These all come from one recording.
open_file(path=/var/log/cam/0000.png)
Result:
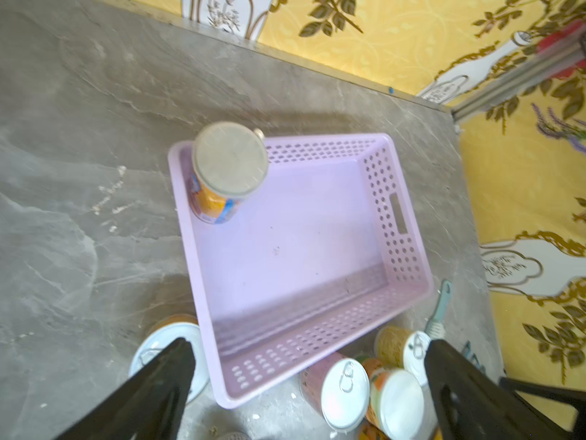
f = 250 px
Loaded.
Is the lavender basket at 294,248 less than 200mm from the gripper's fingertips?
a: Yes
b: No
b: No
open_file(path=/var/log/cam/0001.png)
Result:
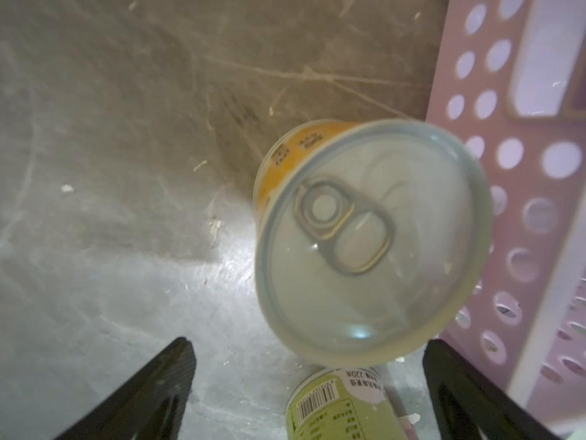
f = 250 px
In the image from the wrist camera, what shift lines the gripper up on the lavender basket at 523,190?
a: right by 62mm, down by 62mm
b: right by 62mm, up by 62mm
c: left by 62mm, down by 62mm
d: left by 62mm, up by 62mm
b: right by 62mm, up by 62mm
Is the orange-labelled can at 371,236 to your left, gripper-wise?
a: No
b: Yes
a: No
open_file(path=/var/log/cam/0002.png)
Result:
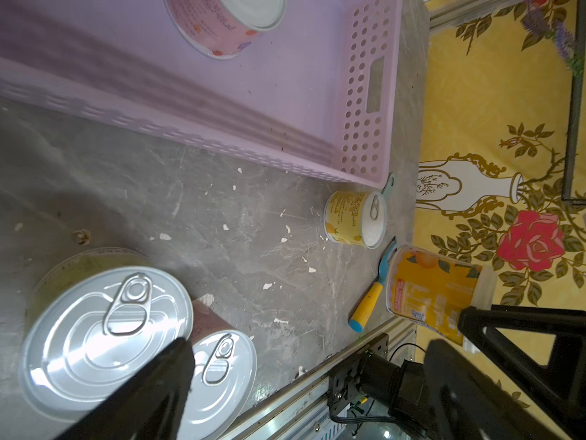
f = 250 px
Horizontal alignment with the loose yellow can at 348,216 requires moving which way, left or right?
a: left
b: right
b: right
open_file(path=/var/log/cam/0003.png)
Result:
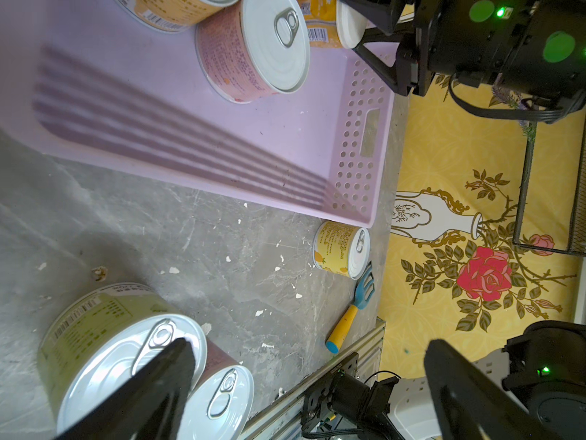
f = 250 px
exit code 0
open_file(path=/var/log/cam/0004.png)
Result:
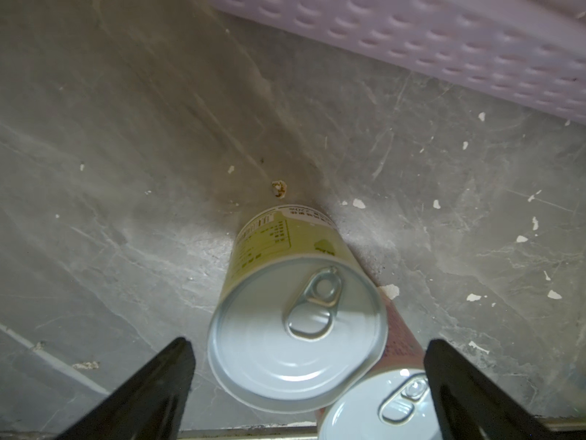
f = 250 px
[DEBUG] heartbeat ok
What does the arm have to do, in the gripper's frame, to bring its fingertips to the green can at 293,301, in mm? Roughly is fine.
left by 5mm, up by 14mm, forward by 11mm
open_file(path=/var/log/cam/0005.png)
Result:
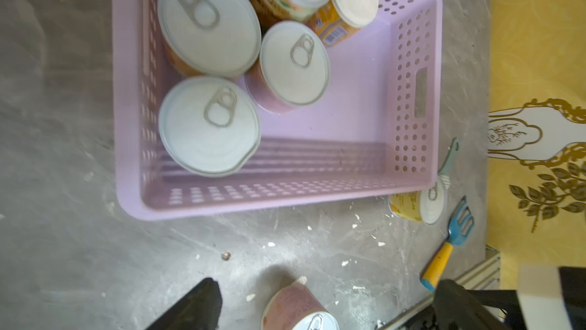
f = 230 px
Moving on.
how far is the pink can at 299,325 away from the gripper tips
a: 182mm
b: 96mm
a: 182mm
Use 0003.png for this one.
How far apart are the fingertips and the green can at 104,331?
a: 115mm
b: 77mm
a: 115mm
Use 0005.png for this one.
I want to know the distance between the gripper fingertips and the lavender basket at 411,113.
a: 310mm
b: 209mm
a: 310mm
